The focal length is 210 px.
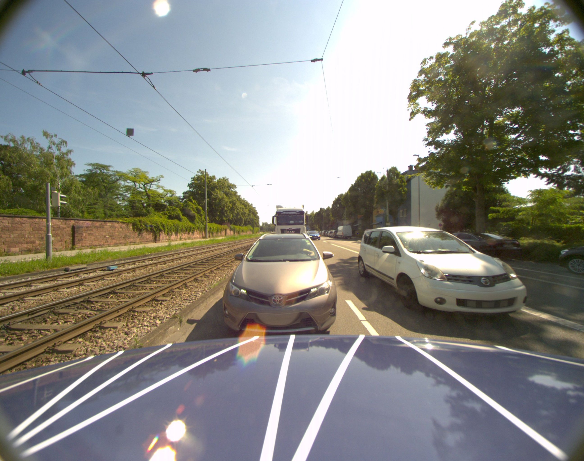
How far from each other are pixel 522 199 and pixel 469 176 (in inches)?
220

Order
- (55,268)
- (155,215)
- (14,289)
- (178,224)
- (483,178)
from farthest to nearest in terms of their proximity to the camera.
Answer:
1. (178,224)
2. (155,215)
3. (483,178)
4. (55,268)
5. (14,289)

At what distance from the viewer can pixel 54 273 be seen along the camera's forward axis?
7361 mm

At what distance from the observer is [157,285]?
6.50 metres

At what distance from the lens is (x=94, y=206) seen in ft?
210

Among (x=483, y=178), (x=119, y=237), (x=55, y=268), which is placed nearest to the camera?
(x=55, y=268)

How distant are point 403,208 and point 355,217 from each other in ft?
80.1

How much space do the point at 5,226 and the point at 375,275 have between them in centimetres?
1738

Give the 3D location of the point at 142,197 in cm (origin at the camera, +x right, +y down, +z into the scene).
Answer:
(-2991, -697, 4062)

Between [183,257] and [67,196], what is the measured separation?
82.6ft

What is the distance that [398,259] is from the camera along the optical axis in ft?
15.3

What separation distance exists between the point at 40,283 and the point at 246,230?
6546cm

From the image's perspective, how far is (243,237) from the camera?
35465mm

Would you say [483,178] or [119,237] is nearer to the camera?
[483,178]

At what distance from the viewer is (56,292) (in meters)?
5.45

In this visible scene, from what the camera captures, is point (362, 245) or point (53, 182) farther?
point (53, 182)

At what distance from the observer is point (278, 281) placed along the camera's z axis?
3231 millimetres

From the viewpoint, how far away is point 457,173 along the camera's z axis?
44.2 feet

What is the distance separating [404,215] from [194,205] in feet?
109

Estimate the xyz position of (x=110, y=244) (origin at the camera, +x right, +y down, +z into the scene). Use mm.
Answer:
(-14412, 926, 16144)

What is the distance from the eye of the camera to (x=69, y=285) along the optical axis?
6.46 m

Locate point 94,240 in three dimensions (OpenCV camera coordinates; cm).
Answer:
(-1442, 59, 1490)
